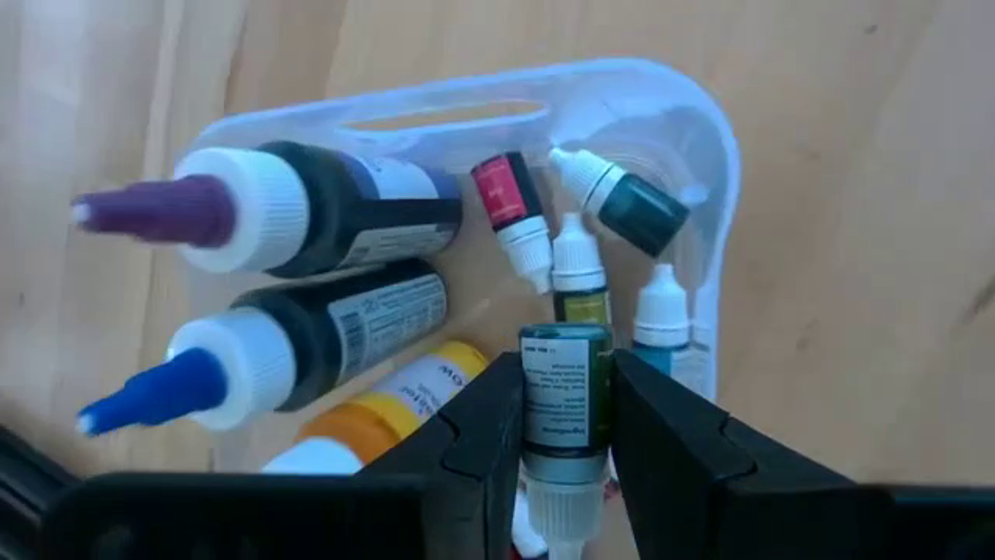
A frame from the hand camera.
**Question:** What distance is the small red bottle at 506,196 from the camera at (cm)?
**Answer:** around 16.7 centimeters

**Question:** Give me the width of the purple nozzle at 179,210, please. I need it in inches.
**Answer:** around 0.4 inches

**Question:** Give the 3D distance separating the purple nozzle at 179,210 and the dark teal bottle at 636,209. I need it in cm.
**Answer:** around 12.0 centimeters

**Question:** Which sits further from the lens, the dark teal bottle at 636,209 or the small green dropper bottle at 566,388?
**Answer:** the dark teal bottle

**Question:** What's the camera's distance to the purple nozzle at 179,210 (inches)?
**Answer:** around 3.7 inches

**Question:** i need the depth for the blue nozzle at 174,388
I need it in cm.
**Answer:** around 10.5 centimeters

